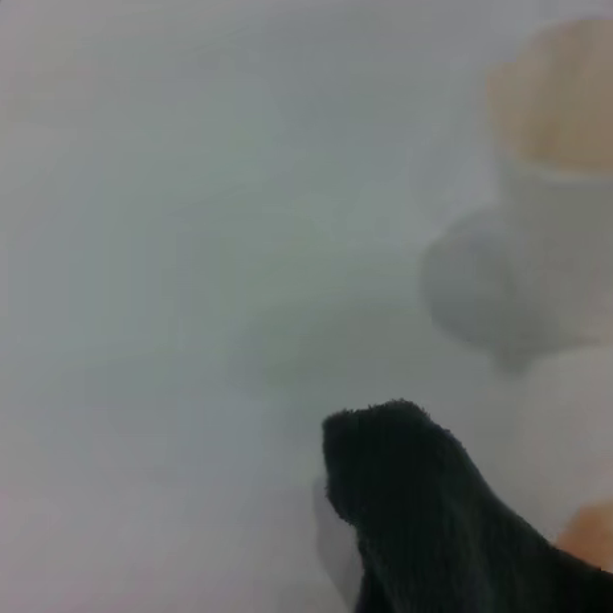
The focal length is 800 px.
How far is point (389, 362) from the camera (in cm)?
28.2
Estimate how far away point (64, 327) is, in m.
0.34
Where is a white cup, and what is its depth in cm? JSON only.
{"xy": [580, 196], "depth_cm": 20.8}
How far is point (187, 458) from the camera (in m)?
0.28
